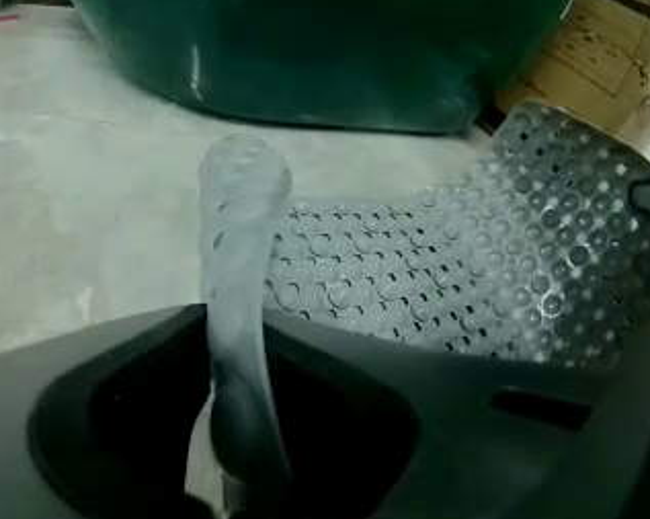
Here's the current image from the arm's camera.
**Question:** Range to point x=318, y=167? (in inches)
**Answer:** About 15.3 in

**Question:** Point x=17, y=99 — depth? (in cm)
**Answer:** About 22.2 cm

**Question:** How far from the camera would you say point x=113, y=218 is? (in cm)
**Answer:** About 21.8 cm

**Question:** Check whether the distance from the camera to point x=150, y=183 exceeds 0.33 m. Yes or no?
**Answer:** No

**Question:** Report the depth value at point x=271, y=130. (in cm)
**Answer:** About 40.0 cm

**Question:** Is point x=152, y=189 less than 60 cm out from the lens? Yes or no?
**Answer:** Yes

